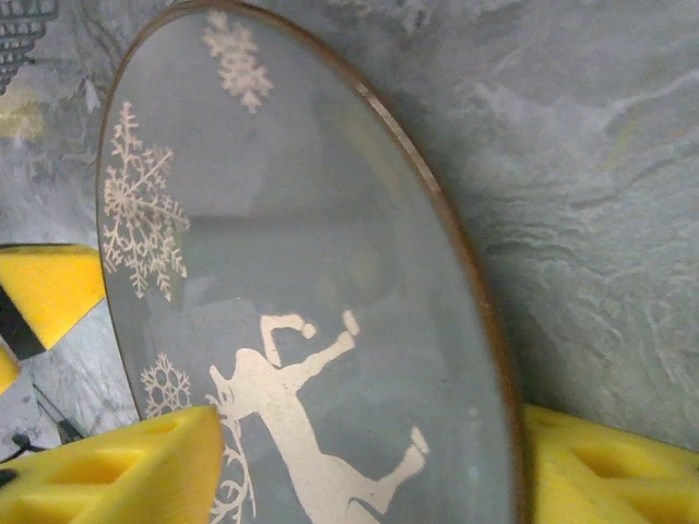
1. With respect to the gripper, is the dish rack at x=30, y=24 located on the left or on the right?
left
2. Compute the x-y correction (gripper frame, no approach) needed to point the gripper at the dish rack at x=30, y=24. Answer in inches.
8.4 inches left, then 3.7 inches up
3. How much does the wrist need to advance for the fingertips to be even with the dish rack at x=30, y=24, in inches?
10.0 inches
